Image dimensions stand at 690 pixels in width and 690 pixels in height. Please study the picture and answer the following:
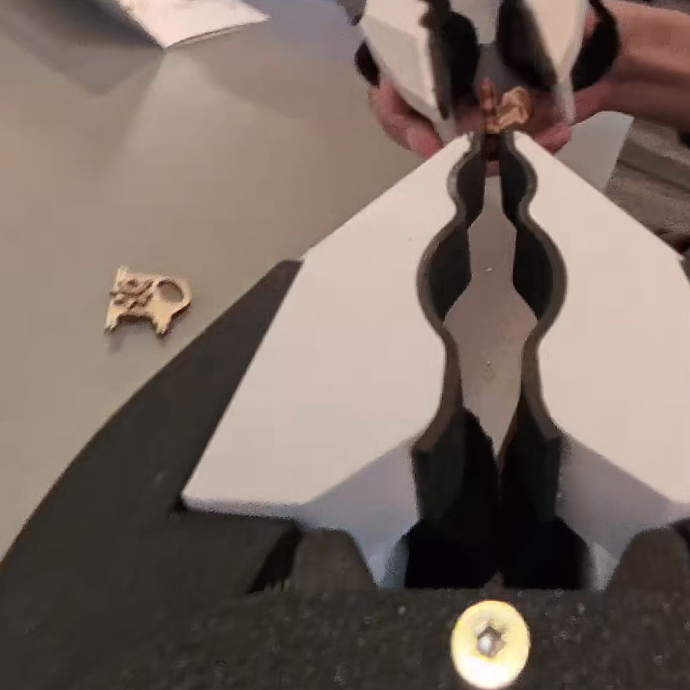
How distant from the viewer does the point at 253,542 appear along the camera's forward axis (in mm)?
70

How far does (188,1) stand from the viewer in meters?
0.465

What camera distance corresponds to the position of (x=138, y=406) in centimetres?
8.5

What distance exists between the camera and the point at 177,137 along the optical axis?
0.370 m

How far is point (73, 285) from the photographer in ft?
0.993

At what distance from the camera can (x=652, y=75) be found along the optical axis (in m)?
0.309

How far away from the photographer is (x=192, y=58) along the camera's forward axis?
0.424m

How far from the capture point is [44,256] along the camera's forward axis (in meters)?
0.311
